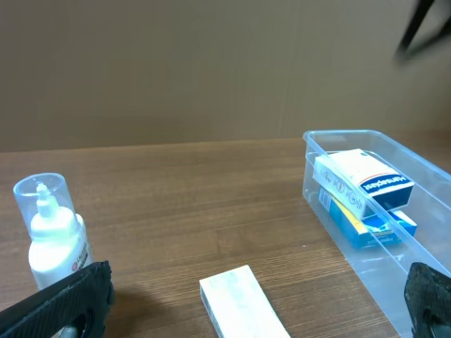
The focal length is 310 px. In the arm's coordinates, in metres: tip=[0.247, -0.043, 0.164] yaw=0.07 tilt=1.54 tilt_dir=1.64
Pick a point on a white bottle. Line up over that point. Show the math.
White bottle: at (60, 250)
Where the gripper would land: below the picture
Gap right in the picture ~ -0.132 m
Gap up in the picture ~ 0.089 m
Picture right, in the arm's axes = (cos(yaw), sin(yaw)) = (cos(0.07), sin(0.07)) = (0.998, 0.070)
Picture up, in the arm's axes = (-sin(yaw), cos(yaw)) = (-0.070, 0.998)
Move = gap right * picture right + gap up * picture up = -0.132 * (0.998, 0.070) + 0.089 * (-0.070, 0.998) = (-0.138, 0.080) m
New position = tip + move = (0.247, -0.043) + (-0.138, 0.080) = (0.109, 0.037) m
Distance to move = sqrt((-0.138)**2 + 0.080**2) = 0.160 m
Lined up already (within 0.02 m)? 0.160 >= 0.02, so no
